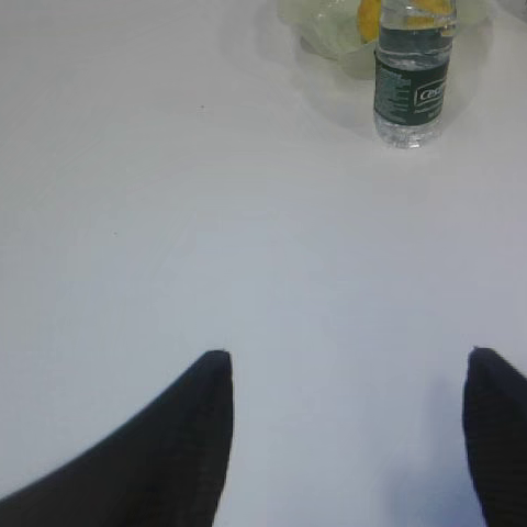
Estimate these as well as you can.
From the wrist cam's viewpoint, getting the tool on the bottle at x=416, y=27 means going up.
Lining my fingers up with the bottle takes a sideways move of 5.3cm right.
